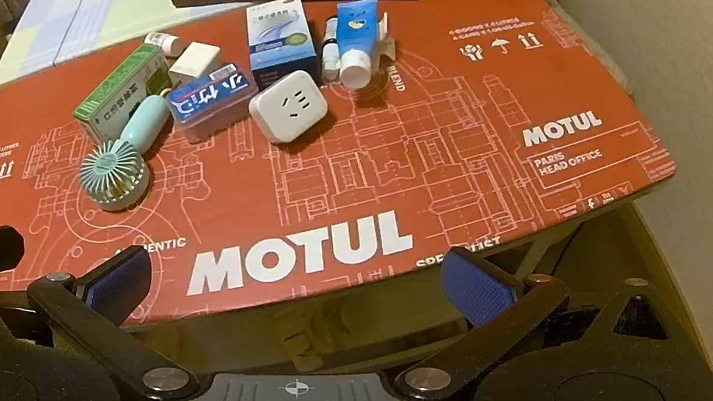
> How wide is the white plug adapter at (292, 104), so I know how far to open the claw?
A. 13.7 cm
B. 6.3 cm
B
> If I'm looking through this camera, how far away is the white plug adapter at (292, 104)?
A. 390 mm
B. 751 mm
A
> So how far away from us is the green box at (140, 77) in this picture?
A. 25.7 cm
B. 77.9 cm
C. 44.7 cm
C
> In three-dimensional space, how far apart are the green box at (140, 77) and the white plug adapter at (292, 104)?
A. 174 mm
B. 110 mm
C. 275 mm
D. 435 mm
A
